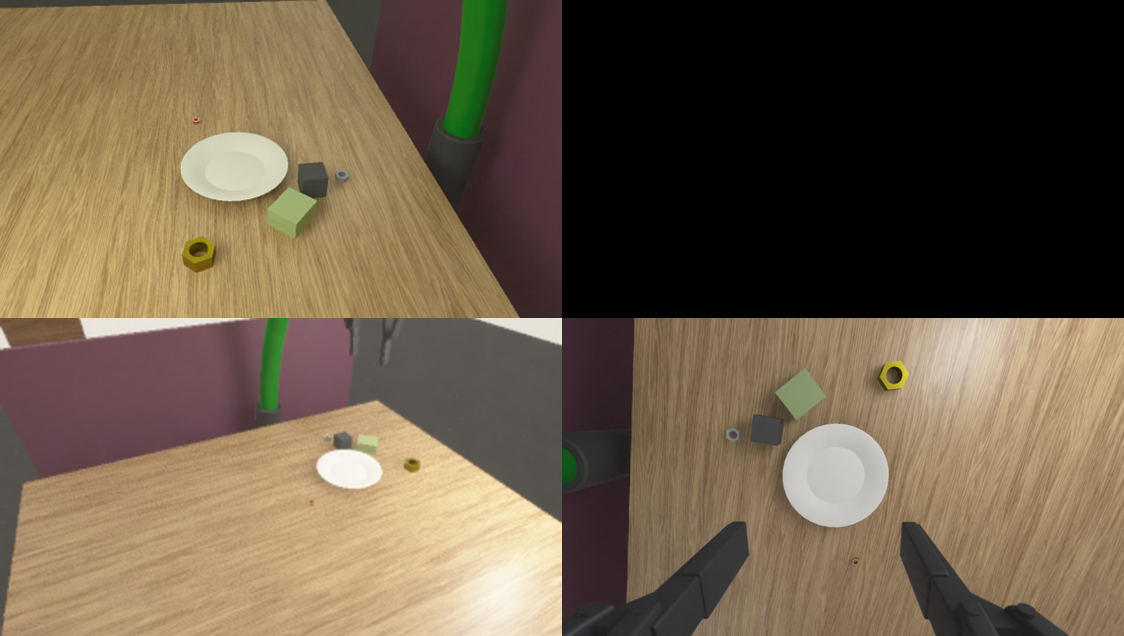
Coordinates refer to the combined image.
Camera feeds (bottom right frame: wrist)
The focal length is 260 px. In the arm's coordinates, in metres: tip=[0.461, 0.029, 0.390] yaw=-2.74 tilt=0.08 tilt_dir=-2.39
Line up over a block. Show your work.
Block: pixel (767, 430)
Where the gripper would land: (823, 456)
Error right in the image ≈ -0.079 m
Error up in the image ≈ 0.043 m
Image right, in the arm's axes = (cos(yaw), sin(yaw)) = (cos(-2.74), sin(-2.74)) = (-0.920, -0.391)
Image up, in the arm's axes = (-sin(yaw), cos(yaw)) = (0.391, -0.920)
Move = error right * image right + error up * image up = -0.079 * (-0.920, -0.391) + 0.043 * (0.391, -0.920) = (0.089, -0.009) m
Target = tip + move = (0.461, 0.029) + (0.089, -0.009) = (0.550, 0.020) m
Length of the move = sqrt(0.089^2 + (-0.009)^2) = 0.089 m
Lined up to begin with (within 0.02 m)? 0.089 >= 0.02, so no
